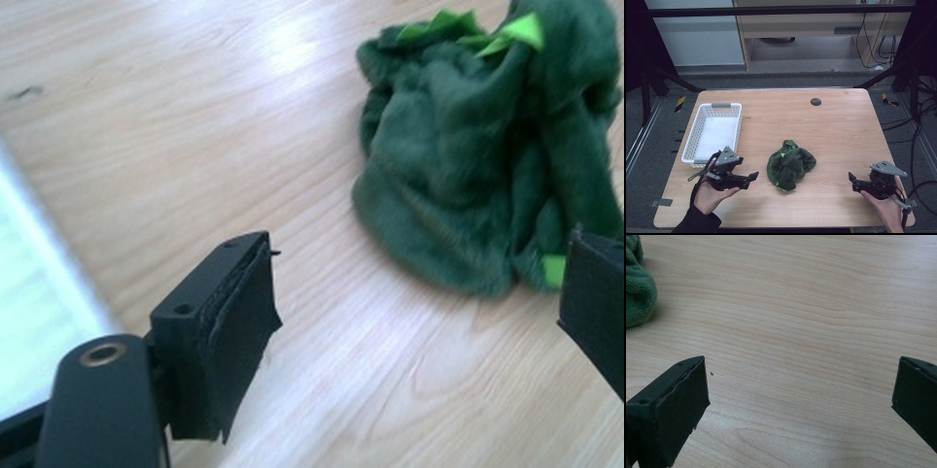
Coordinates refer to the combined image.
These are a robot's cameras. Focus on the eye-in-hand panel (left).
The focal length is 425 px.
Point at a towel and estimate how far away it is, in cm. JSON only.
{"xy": [490, 154], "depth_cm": 18.1}
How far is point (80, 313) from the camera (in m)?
0.193
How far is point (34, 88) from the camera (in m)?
0.274
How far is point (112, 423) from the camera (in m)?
0.051
